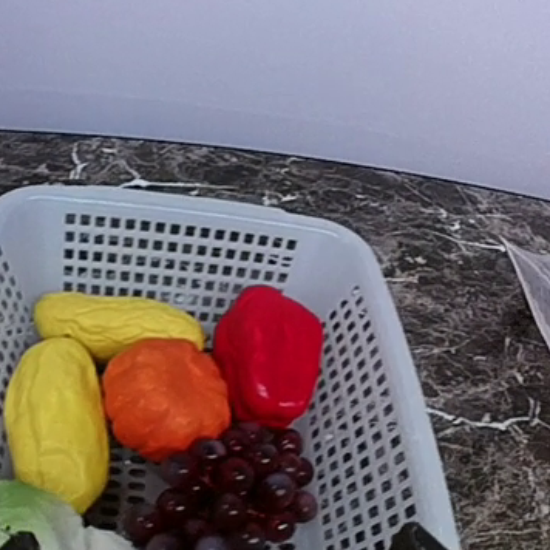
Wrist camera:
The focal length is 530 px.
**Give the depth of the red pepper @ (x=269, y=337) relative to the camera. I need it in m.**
0.336 meters

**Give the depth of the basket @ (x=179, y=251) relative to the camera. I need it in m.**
0.372 meters

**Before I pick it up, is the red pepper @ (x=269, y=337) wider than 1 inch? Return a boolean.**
true

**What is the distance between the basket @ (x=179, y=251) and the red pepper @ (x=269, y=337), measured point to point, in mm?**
90 millimeters

